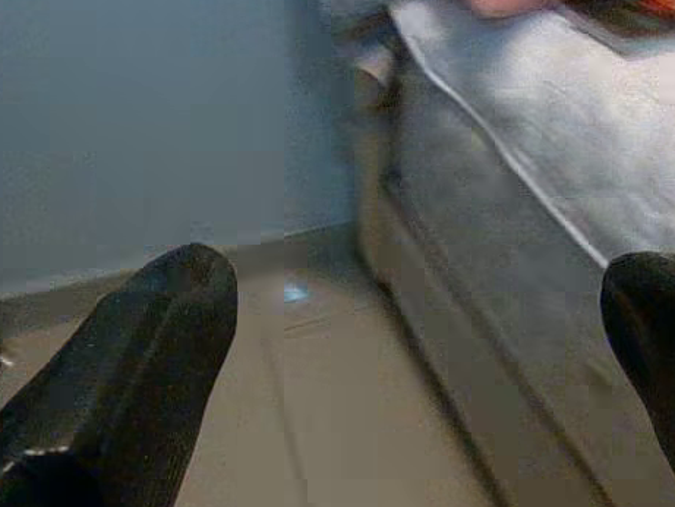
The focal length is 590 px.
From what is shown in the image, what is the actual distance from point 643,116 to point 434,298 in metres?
0.36

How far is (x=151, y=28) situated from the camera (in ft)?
2.87

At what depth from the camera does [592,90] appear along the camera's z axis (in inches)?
18.81

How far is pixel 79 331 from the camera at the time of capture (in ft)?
0.24

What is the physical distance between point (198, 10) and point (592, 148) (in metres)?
0.66

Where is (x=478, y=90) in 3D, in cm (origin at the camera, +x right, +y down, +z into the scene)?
(13.9, -16.3, 56.6)

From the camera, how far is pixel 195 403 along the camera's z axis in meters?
0.09

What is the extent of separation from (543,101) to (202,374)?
48.0 cm

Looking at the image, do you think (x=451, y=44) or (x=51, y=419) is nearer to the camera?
(x=51, y=419)

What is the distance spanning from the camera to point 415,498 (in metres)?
0.81

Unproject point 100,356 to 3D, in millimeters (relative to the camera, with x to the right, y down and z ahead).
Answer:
(-26, 11, 68)

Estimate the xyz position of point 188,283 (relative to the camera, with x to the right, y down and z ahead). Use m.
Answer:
(-0.021, 0.004, 0.084)

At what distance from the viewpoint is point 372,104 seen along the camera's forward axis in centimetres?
81.6

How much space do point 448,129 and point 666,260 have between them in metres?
0.53

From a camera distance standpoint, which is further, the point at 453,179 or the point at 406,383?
the point at 406,383

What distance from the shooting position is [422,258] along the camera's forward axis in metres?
0.75

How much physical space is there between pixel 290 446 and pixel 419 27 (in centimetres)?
61.3

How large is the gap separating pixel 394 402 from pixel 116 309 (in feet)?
2.89

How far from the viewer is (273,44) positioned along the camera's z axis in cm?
92.3

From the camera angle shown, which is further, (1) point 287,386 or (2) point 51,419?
(1) point 287,386

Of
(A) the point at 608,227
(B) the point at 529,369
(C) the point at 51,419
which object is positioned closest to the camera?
(C) the point at 51,419

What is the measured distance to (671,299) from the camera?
0.265 ft

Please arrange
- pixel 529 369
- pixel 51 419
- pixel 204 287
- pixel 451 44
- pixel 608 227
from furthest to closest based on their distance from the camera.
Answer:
pixel 451 44 > pixel 529 369 > pixel 608 227 > pixel 204 287 > pixel 51 419
